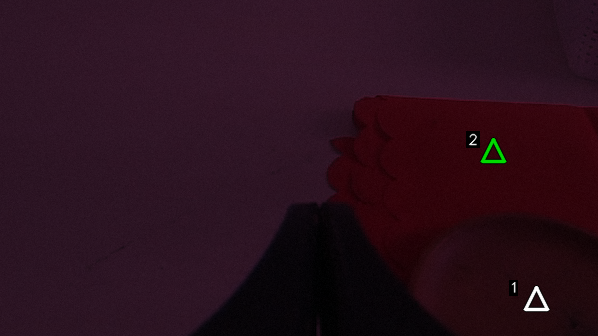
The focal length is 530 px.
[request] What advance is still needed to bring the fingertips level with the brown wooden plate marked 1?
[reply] approx. 12.9 cm
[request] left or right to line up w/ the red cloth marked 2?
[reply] right
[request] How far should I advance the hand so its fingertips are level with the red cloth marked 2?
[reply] approx. 24.8 cm
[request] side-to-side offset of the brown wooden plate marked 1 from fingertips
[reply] right: 11.4 cm
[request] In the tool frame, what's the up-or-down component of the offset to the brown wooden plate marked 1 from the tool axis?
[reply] down: 12.7 cm
